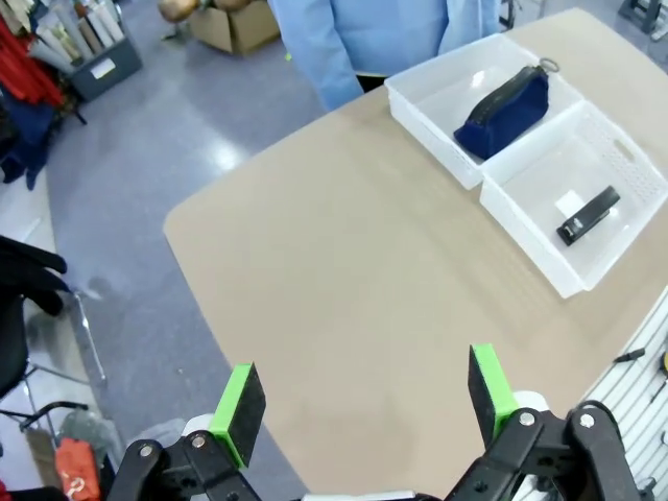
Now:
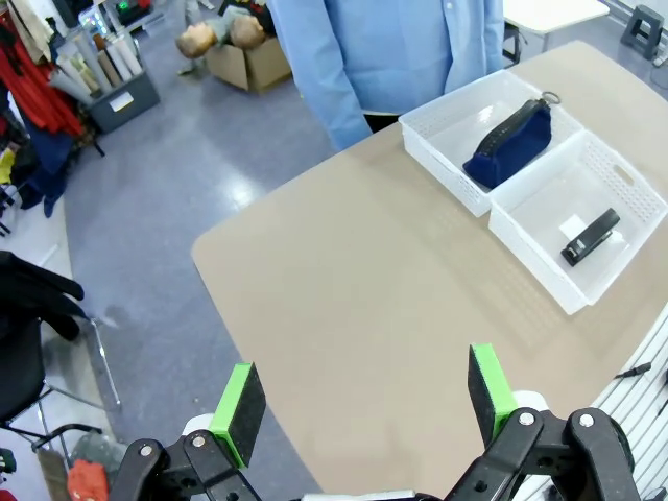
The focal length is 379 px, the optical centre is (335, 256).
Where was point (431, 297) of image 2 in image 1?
[417, 276]
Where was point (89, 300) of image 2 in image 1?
[72, 272]
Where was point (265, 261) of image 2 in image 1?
[240, 236]
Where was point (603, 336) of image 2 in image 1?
[599, 322]
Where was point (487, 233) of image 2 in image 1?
[479, 208]
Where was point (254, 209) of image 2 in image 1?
[233, 177]
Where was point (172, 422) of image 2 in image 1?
[157, 394]
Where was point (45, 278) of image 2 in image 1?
[27, 253]
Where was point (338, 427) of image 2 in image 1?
[317, 415]
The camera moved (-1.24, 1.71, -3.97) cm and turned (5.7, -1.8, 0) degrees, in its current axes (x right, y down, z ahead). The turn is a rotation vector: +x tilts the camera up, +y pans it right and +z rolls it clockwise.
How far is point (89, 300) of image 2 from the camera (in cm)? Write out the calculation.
In image 1: (72, 272)
Lens distortion: too large to triangulate
Depth by eye ≈ 170.2 cm
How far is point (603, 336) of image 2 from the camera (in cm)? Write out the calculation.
In image 1: (599, 322)
Lens distortion: too large to triangulate
Depth by eye ≈ 46.2 cm
